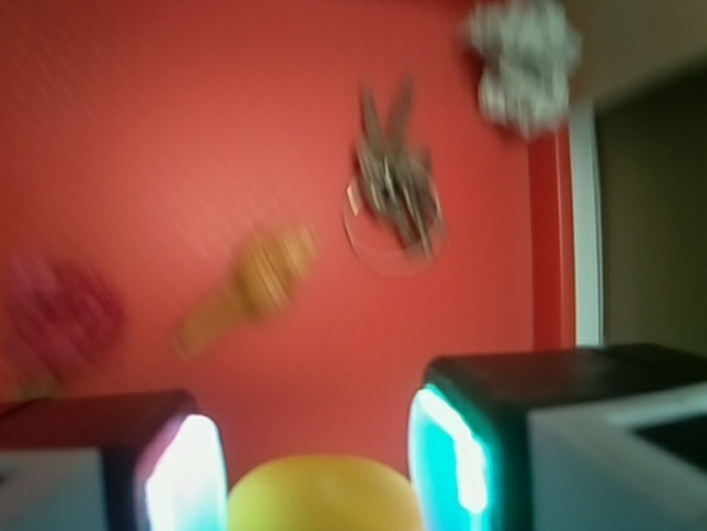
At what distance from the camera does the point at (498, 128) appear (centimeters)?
25.3 centimeters.
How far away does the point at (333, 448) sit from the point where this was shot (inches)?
8.5 inches.
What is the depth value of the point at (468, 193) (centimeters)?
24.5 centimeters.
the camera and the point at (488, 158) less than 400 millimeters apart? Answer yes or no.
Yes.
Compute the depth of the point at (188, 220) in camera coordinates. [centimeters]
19.4 centimeters.
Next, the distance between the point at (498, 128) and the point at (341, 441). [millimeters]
198 millimeters.
